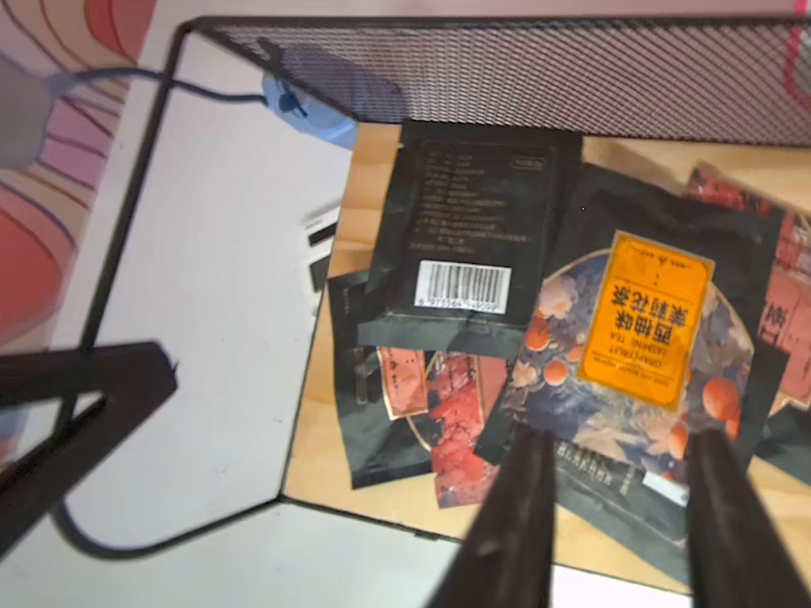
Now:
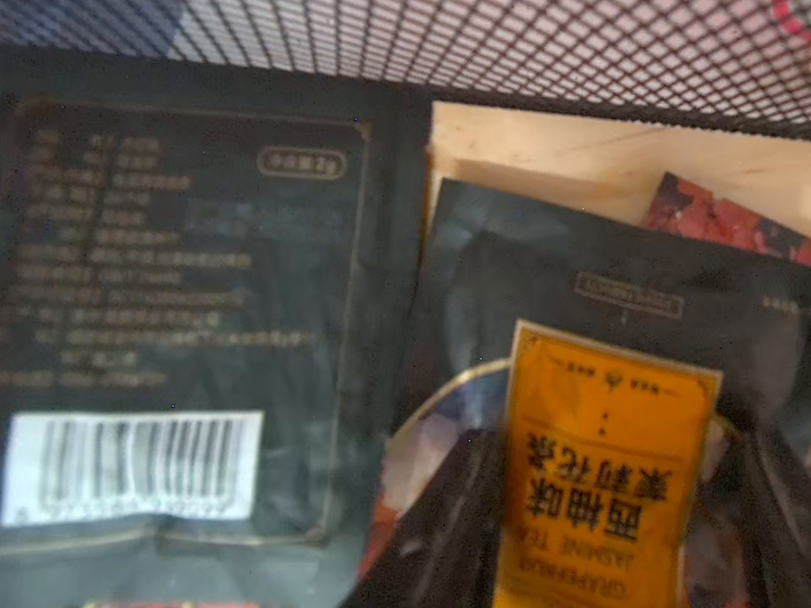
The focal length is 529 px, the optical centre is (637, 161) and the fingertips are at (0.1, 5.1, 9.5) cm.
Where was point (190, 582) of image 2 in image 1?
[477, 341]
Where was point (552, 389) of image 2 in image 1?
[632, 263]
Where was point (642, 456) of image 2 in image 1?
[674, 299]
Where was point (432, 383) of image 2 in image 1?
[570, 259]
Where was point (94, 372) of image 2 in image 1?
[448, 245]
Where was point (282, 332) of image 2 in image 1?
[518, 235]
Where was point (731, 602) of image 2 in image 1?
[712, 378]
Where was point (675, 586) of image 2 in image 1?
[685, 366]
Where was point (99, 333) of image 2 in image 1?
[450, 230]
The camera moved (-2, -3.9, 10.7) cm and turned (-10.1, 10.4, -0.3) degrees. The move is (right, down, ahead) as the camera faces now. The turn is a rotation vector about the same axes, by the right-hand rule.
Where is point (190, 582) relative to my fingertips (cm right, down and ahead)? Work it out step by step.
Match in image 1: (477, 341)
Lens distortion: small
With the camera's turn undone = (477, 341) rotated by (10.1, -10.4, 0.3) degrees = (374, 250)
Parallax in y = 250 − 582 = -332 px
Pixels from centre = 250 − 161 = 89 px
Depth = (focal length × move down − pixels from centre × move ahead) ÷ parallax = (529 × (-3.9) − 89 × 10.7) ÷ (-332) = (-2063.1 − 952.3) ÷ (-332) = -3015.4 ÷ (-332) = 9.1 cm
Right of the camera ≈ -7.7 cm
Down from the camera ≈ 6.8 cm
Offset = (right, down, depth) − fingertips = (-7.7, 6.8, 9.1) − (0.1, 5.1, 9.5) = (-7.8, 1.7, -0.4) cm
Is that point where the fingertips would close? no
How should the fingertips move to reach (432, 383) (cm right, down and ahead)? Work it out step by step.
Match in image 1: (570, 259)
Lens distortion: small
With the camera's turn undone = (570, 259) rotated by (10.1, -10.4, 0.3) degrees = (471, 166)
Parallax in y = 166 − 383 = -217 px
Pixels from centre = 166 − 161 = 5 px
Depth = (focal length × move down − pixels from centre × move ahead) ÷ parallax = (529 × (-3.9) − 5 × 10.7) ÷ (-217) = (-2063.1 − 53.5) ÷ (-217) = -2116.6 ÷ (-217) = 9.8 cm
Right of the camera ≈ -3.8 cm
Down from the camera ≈ 3.8 cm
Offset = (right, down, depth) − fingertips = (-3.8, 3.8, 9.8) − (0.1, 5.1, 9.5) = (-3.9, -1.3, 0.3) cm
Is that point where the fingertips would close? maybe
